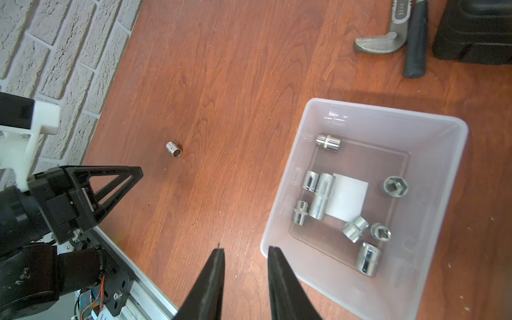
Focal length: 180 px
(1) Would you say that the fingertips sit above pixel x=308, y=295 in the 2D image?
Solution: yes
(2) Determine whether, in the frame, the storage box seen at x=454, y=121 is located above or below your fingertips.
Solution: above
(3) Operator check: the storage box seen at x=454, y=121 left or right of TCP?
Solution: right
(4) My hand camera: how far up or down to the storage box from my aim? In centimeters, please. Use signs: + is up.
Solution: 5.3
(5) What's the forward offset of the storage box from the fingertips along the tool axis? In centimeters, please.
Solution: 6.1
